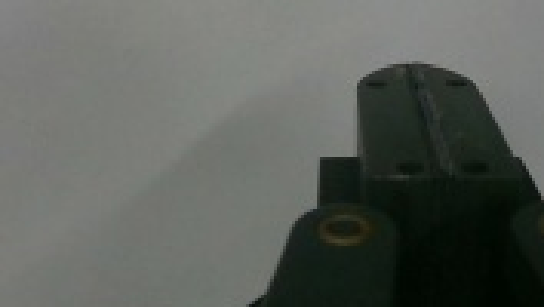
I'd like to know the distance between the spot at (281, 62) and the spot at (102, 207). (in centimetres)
approx 4.6 centimetres
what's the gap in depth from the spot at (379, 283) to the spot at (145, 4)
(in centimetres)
It's 8.6 centimetres farther away.
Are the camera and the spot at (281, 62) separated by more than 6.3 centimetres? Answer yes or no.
Yes
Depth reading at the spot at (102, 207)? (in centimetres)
That's 13.7 centimetres.
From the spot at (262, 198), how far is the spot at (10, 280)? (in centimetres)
Estimated: 4.9 centimetres.
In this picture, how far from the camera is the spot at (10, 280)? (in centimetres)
The spot at (10, 280) sits about 13.4 centimetres away.
